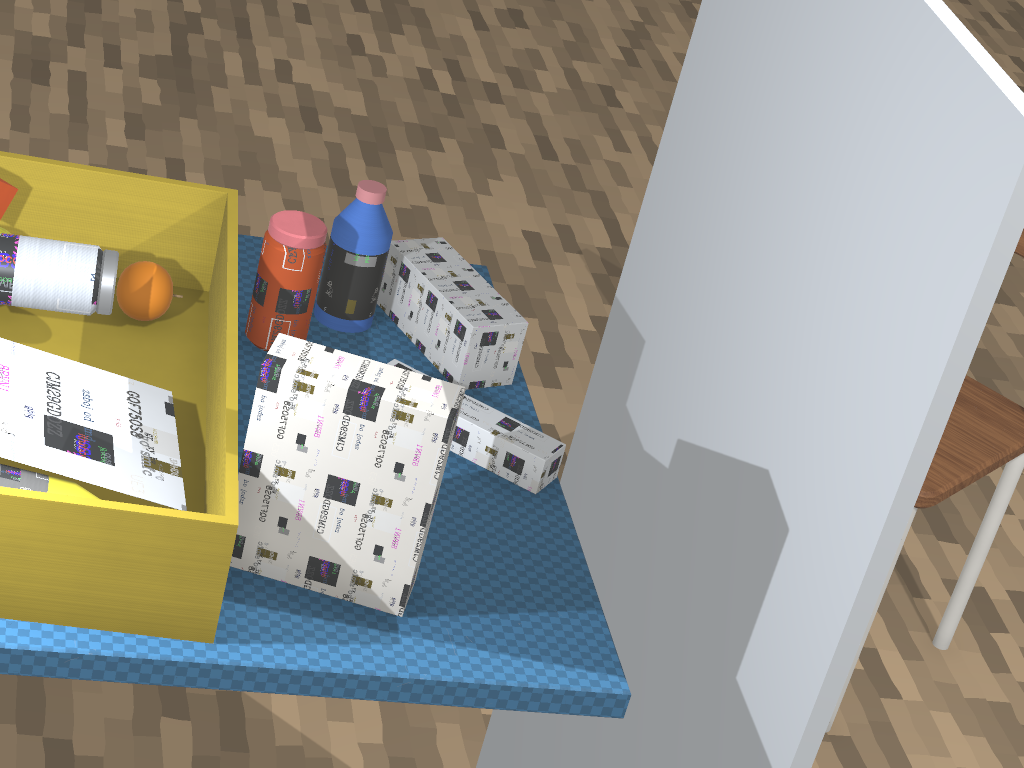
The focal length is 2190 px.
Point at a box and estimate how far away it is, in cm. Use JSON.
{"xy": [342, 472], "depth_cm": 183.2}
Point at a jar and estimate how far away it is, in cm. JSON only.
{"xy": [56, 275], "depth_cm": 206.2}
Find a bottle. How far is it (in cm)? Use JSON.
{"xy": [355, 262], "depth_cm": 225.5}
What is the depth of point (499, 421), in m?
2.134
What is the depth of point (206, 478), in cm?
198.0
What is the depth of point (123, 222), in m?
2.244
